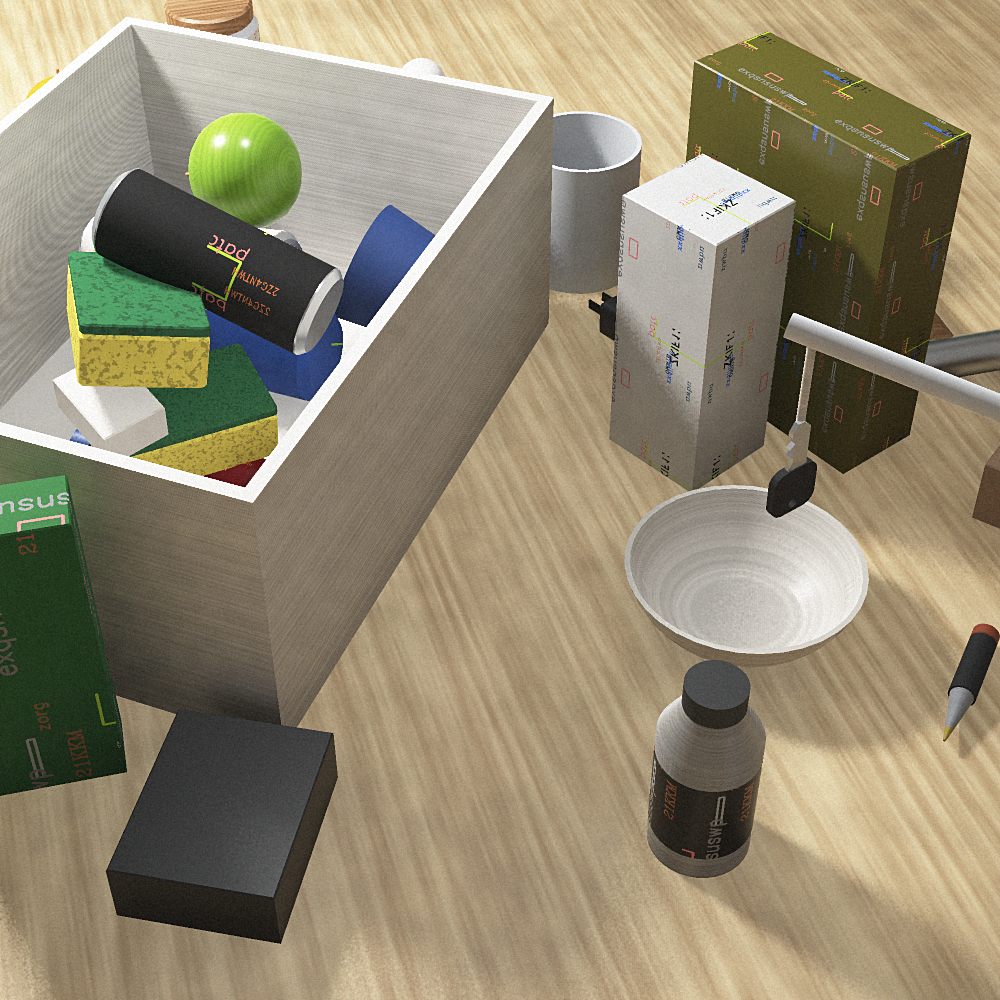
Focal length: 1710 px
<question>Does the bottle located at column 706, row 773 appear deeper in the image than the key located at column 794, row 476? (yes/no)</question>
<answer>yes</answer>
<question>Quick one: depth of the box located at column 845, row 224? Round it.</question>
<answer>37 inches</answer>
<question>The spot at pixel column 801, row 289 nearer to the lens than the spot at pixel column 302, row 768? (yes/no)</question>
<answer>no</answer>
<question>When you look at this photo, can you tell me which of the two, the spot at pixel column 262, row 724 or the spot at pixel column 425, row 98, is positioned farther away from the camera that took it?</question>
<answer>the spot at pixel column 425, row 98</answer>
